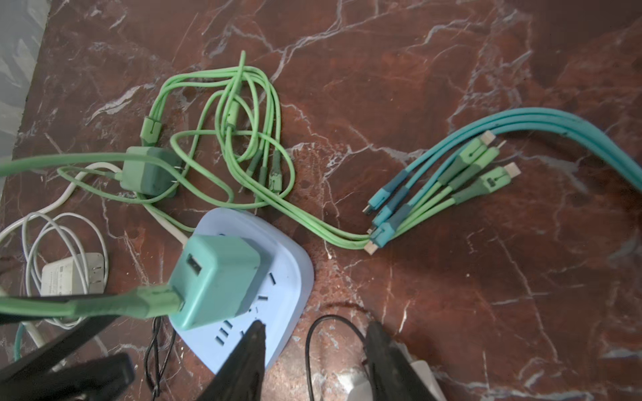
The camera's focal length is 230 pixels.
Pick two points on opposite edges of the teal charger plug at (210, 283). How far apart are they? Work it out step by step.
Real size ≈ 4.9 cm
Edges: (175, 266), (251, 303)
Size in the image = √((251 − 175)² + (303 − 266)²) = 85 px
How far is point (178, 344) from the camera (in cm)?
20.5
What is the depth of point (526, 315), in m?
0.13
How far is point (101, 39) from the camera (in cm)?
30.2
